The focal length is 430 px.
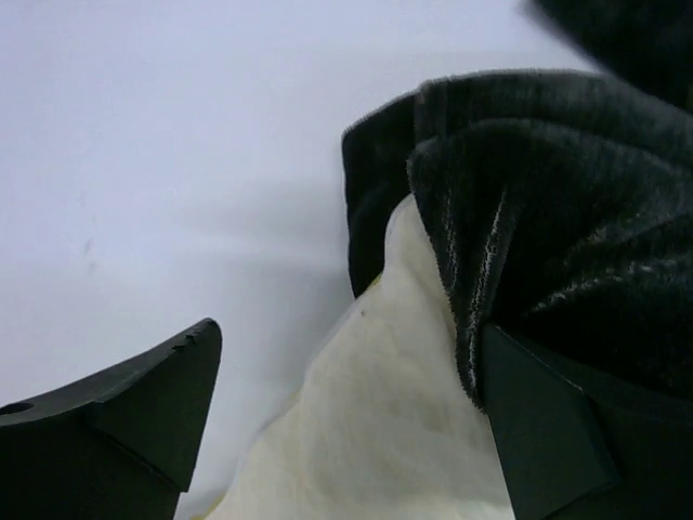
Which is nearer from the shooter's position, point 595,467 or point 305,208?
point 595,467

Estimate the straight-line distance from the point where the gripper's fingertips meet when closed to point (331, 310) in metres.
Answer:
0.119

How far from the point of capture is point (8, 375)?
1.103ft

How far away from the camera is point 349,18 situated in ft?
0.893

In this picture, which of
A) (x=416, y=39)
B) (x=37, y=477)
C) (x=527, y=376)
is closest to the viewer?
(x=37, y=477)

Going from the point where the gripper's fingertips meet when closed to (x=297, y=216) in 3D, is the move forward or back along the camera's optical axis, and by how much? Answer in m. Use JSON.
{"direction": "forward", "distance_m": 0.126}

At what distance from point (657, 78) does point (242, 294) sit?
10.65 inches

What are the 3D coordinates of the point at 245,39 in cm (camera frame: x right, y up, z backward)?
(-7.3, 15.6, -29.3)

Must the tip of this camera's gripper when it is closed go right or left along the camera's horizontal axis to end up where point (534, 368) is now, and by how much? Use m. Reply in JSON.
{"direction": "right", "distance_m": 0.046}

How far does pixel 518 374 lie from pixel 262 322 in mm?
197

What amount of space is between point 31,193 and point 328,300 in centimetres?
27.1

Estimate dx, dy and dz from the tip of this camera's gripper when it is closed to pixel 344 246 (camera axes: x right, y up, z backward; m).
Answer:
(-0.001, 0.034, -0.117)

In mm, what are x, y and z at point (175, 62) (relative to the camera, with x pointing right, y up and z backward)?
(-129, 148, -309)

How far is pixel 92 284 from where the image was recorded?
1.053 ft

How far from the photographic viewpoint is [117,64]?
0.325 m

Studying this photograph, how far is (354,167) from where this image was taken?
0.847 feet

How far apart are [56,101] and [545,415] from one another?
41.0cm

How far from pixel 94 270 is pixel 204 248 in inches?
3.92

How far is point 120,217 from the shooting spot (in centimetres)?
31.6

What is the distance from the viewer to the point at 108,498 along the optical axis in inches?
3.13

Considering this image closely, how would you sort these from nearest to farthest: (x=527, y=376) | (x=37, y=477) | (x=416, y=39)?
(x=37, y=477) < (x=527, y=376) < (x=416, y=39)

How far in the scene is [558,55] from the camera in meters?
0.237

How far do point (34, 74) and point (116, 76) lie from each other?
0.086m

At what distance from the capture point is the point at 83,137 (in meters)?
0.331

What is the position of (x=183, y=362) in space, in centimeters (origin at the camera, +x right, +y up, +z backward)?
(-4.5, -2.7, -11.5)

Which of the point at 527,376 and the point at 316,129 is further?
the point at 316,129
